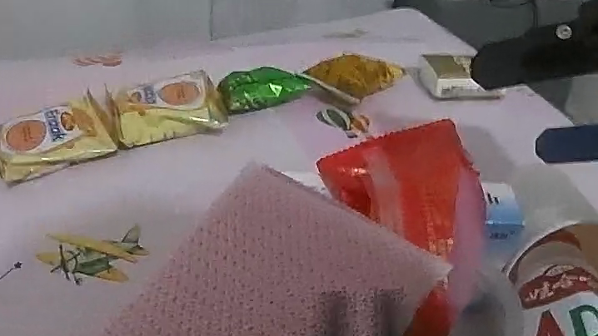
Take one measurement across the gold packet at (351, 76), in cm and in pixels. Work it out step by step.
True size ≈ 7.6 cm
Edge pixels: (311, 66), (391, 87)
Size in pixels = √((391 − 311)² + (87 − 66)²) = 83 px
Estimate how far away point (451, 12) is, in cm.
100.9
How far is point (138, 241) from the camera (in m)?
0.285
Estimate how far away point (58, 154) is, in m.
0.321
